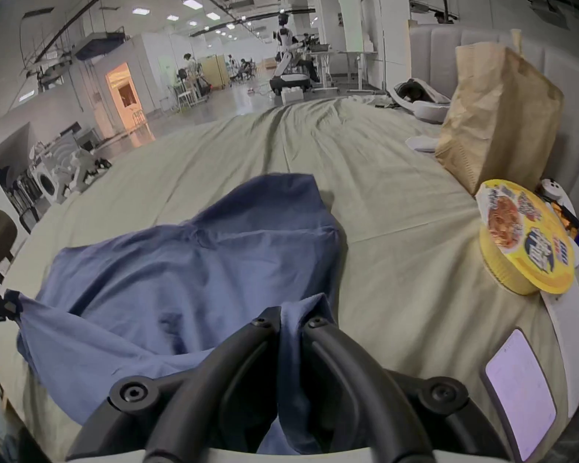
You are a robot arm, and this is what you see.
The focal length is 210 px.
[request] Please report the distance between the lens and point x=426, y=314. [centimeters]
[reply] Depth: 16.3 cm.
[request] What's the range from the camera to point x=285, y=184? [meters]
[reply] Point x=285, y=184 sits about 0.273 m away.
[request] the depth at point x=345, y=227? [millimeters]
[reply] That's 256 mm.
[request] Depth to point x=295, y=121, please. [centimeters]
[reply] It's roughly 57.0 cm from the lens.
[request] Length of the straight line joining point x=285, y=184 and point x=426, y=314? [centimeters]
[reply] Roughly 22.5 cm in a straight line.
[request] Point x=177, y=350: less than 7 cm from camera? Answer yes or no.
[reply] No.
